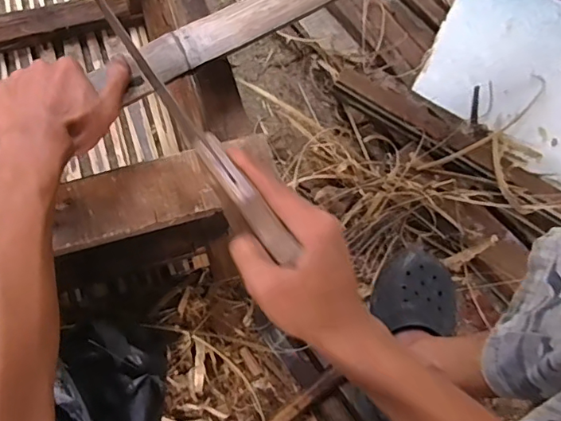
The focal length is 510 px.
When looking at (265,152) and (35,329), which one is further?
(265,152)

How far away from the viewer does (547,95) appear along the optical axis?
0.910 m

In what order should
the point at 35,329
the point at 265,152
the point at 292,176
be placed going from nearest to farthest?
the point at 35,329
the point at 265,152
the point at 292,176

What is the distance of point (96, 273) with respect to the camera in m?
0.765

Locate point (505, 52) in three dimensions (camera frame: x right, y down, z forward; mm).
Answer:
(339, -253, 903)

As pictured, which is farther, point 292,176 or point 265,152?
point 292,176

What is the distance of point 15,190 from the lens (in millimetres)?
296

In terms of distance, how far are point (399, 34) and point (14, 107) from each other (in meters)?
0.708

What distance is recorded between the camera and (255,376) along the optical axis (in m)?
0.809

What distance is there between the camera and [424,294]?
0.819m

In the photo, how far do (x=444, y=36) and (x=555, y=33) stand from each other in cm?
15.9

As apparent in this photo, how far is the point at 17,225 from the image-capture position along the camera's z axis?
0.911ft

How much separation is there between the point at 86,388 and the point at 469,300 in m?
0.616

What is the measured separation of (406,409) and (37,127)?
324 millimetres

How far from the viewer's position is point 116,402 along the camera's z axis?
682mm

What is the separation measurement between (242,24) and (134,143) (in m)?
0.431

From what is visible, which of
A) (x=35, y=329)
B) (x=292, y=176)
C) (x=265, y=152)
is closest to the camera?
(x=35, y=329)

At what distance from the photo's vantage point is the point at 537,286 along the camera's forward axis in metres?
0.619

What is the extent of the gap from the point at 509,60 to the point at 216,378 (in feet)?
2.246

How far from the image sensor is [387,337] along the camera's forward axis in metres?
0.372

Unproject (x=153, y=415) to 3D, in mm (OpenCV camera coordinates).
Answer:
(-178, 279, 670)

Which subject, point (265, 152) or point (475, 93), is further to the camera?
point (475, 93)

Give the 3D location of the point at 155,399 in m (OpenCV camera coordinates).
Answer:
(-0.177, 0.262, 0.680)
